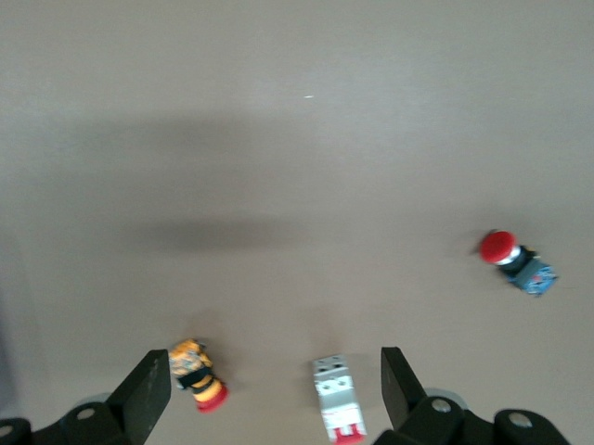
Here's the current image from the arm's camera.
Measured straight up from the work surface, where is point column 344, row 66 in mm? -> 0
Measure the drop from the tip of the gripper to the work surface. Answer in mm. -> 220
